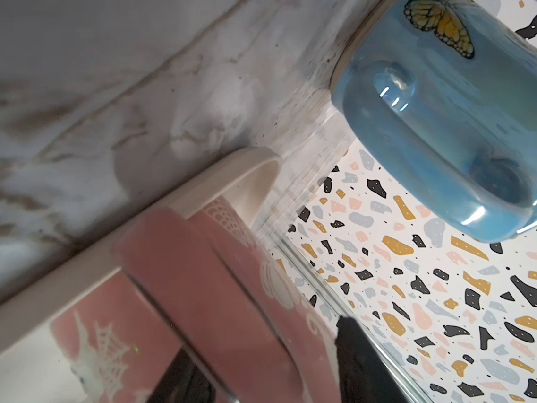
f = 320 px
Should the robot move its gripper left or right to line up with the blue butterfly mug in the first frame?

right

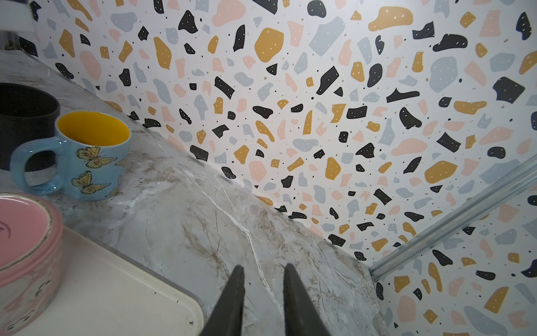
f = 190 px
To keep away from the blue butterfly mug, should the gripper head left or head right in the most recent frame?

right

